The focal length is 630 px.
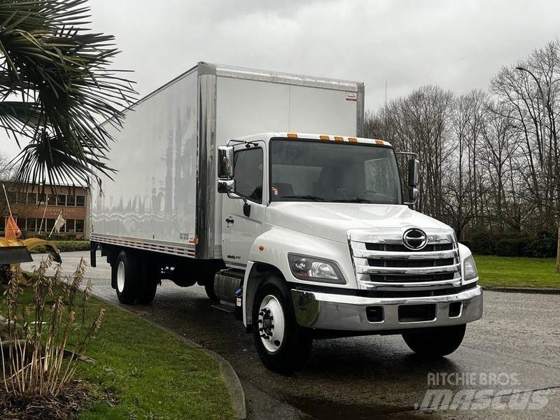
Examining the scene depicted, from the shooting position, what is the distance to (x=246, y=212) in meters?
7.92

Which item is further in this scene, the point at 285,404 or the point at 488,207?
the point at 488,207

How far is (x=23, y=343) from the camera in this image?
525cm

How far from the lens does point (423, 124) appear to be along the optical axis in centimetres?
5272

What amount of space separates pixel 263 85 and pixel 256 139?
1384 mm

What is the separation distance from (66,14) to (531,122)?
4537 centimetres

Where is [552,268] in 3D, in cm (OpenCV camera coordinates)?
(1179, 253, 2720)

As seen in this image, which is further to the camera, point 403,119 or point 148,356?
point 403,119

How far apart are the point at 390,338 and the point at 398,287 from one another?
311 cm

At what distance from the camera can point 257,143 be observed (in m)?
7.94

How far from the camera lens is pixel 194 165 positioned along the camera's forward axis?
29.8 ft

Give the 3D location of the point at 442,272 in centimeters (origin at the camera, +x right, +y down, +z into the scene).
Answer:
(169, 65, 655)

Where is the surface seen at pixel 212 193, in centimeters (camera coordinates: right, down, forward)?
(-96, -23, 892)

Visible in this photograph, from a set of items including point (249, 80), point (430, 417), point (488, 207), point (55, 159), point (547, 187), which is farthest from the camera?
point (488, 207)

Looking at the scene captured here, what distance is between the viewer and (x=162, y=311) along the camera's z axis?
38.6ft

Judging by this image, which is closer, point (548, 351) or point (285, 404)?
point (285, 404)

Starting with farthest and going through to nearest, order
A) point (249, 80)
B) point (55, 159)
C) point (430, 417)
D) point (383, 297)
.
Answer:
point (249, 80) → point (55, 159) → point (383, 297) → point (430, 417)

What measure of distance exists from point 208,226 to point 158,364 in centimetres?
264

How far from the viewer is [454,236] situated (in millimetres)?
6867

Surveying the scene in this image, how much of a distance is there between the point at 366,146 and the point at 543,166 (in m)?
39.1

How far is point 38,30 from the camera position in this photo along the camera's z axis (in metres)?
6.52

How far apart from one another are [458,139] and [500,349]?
49220mm

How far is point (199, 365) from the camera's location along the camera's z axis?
6.72 m
